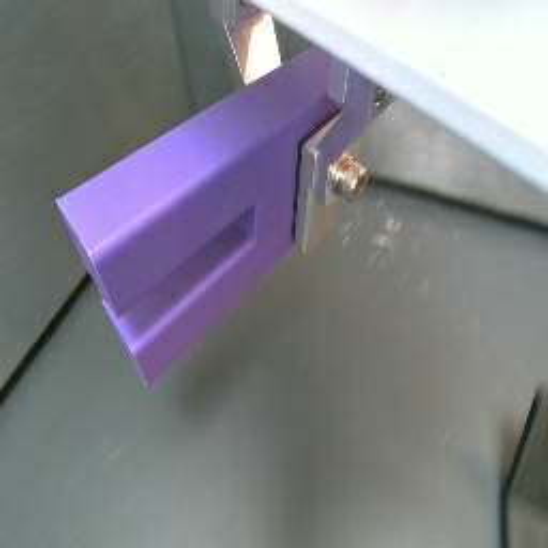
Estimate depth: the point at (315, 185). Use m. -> Approx. 0.135 metres
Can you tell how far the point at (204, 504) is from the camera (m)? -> Approx. 0.157 metres
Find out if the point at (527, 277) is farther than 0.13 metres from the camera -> Yes
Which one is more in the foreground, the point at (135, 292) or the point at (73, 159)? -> The point at (135, 292)
